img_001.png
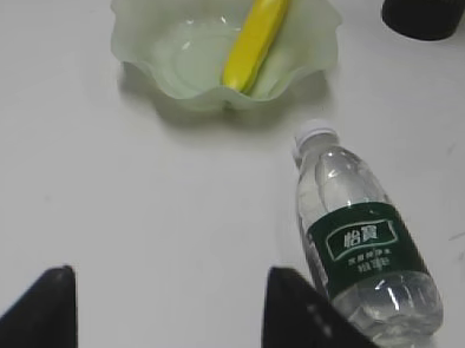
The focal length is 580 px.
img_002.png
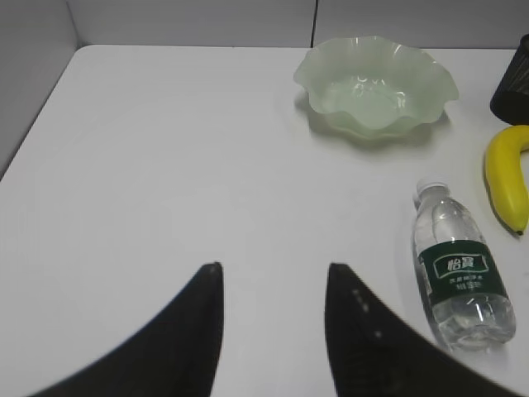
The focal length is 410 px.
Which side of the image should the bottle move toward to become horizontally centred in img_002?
Left.

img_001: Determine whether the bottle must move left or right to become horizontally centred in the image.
Left.

